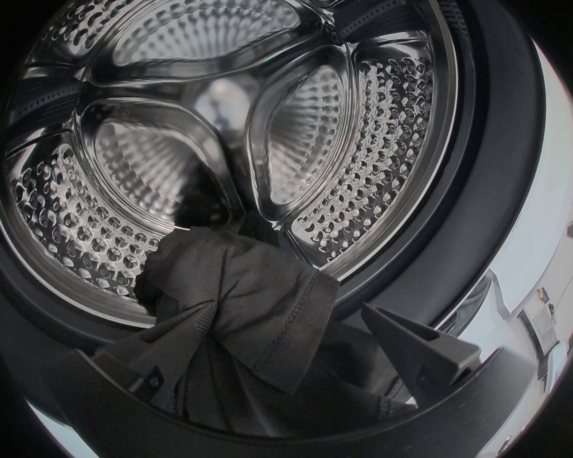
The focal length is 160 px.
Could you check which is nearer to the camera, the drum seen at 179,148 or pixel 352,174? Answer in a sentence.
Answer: The drum seen at 179,148 and pixel 352,174 differ in depth, and the closer of them is the drum seen at 179,148.
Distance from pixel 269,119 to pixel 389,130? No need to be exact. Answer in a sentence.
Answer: Between pixel 389,130 and pixel 269,119, the distance is 8 in.
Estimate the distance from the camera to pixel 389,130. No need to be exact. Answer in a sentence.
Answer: The image puts pixel 389,130 at a depth of 8 in.
